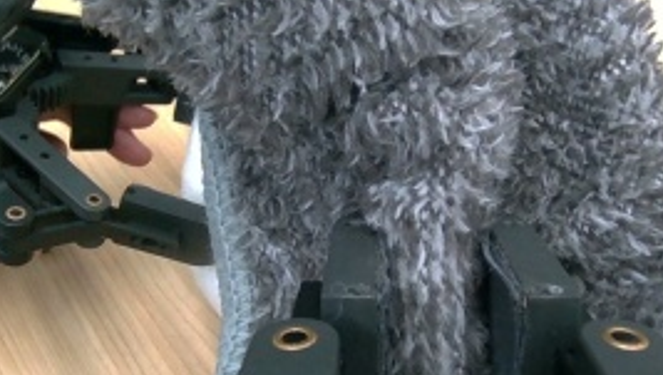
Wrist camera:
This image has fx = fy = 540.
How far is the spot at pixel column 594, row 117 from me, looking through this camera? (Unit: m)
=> 0.102
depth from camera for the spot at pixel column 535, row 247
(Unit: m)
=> 0.083
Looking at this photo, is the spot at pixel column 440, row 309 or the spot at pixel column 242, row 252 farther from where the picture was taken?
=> spot at pixel column 242, row 252
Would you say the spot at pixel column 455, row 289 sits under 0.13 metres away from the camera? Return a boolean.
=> True
